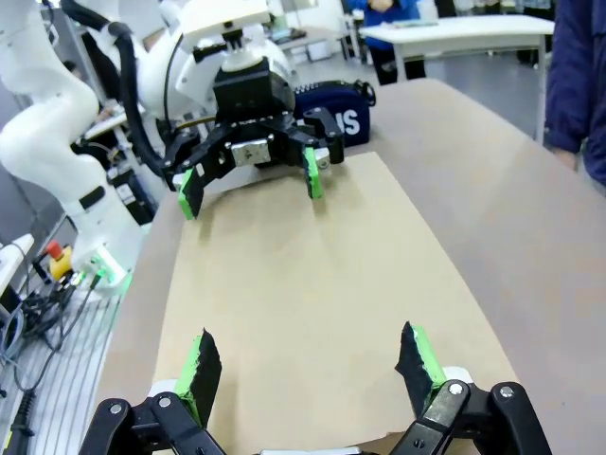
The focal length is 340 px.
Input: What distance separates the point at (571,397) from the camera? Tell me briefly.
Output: The distance from the camera to the point at (571,397) is 7 in.
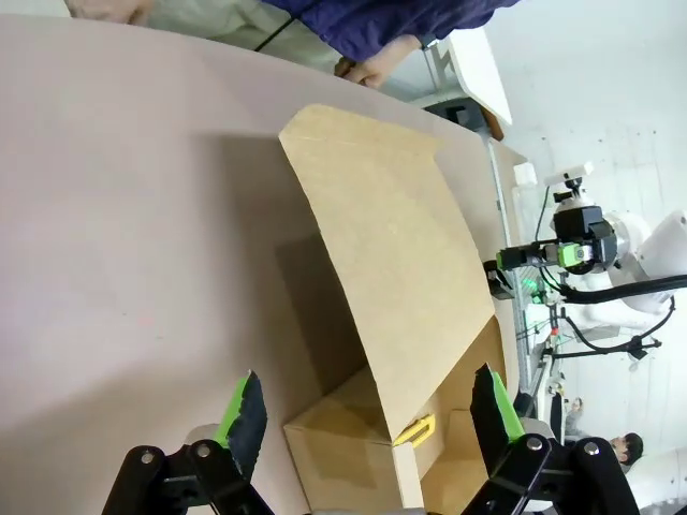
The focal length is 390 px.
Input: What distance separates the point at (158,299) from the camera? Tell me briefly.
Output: The distance from the camera to the point at (158,299) is 8 in.
